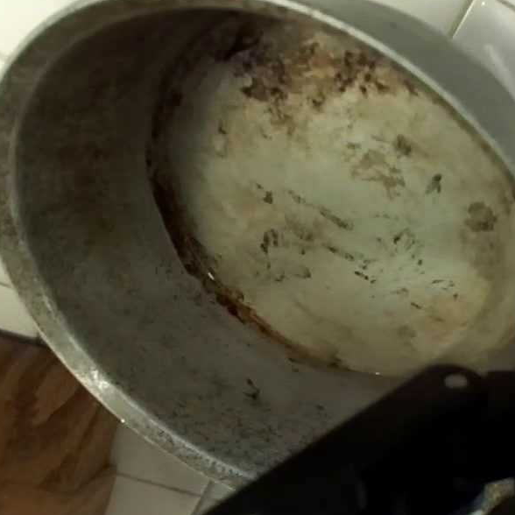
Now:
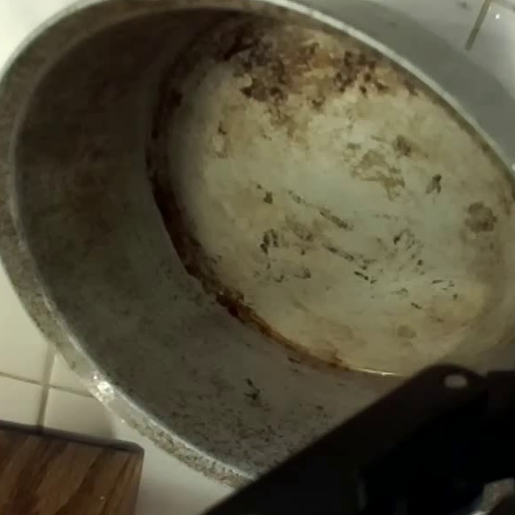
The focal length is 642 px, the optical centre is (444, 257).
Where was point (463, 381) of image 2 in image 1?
on the gripper
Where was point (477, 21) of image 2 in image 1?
[464, 6]
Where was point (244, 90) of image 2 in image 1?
moved
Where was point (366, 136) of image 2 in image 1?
moved
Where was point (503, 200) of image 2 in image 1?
moved
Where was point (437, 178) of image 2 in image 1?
moved
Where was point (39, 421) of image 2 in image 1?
[39, 333]
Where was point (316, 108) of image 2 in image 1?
moved
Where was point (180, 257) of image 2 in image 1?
moved
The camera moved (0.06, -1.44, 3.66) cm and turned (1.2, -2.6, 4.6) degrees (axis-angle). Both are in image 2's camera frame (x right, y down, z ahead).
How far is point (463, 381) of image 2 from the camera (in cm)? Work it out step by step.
Same point in image 1: it moves with the camera, so can't triangulate
Estimated depth: about 12.0 cm
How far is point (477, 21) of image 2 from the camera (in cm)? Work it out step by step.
Same point in image 1: (464, 6)
Lens distortion: small
Corrected for the turn = (464, 6) rotated by (-1.2, 2.6, -4.6) degrees = (473, 19)
Parallax in x = 473 - 477 = -4 px, too small to triangulate
Estimated depth: about 21.9 cm
